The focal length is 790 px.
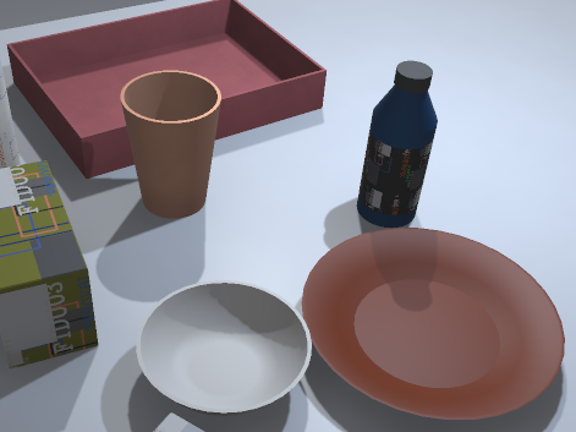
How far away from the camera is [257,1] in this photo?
3.516 feet

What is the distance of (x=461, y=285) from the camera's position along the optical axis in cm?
66.4

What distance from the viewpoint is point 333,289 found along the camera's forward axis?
2.091 ft

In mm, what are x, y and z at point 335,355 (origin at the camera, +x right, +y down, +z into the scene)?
(35, 103, 577)

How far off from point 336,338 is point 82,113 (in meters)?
0.40

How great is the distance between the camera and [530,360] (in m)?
0.59

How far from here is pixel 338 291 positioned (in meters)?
0.64

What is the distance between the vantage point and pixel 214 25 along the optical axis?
97.6 centimetres

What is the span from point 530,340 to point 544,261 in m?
0.12

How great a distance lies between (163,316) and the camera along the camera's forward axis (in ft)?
1.92

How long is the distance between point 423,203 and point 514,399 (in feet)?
0.82

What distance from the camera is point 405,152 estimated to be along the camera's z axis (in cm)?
67.3

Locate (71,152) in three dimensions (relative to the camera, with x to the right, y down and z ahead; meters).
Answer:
(-0.209, -0.061, 0.762)

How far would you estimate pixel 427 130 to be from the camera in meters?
0.67

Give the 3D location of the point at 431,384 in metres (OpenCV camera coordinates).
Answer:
(0.107, 0.126, 0.581)
